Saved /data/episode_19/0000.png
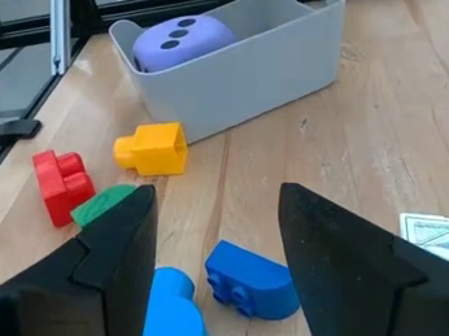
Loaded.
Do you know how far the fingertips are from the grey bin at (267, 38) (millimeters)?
248

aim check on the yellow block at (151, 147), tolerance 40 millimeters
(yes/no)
No

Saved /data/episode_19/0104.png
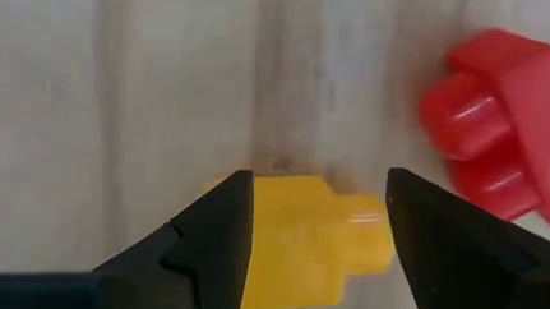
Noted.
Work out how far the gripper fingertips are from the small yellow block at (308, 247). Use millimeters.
23

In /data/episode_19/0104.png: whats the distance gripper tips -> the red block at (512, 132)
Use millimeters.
64

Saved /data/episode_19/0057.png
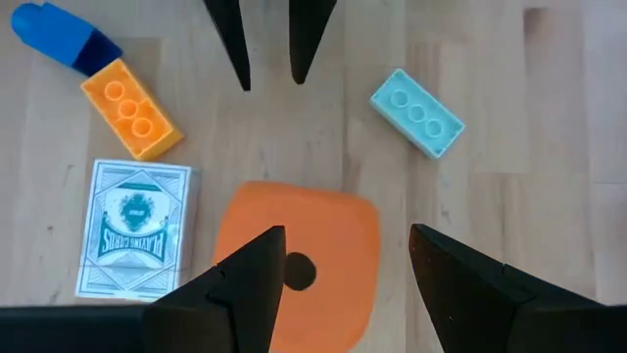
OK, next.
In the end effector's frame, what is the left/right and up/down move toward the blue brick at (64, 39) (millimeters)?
left by 174; up by 71

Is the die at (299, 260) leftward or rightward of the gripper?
left

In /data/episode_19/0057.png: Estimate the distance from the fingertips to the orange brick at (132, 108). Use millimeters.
185

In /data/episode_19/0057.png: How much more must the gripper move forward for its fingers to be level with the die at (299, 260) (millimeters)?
29

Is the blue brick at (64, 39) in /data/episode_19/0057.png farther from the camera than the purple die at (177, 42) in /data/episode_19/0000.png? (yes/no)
No

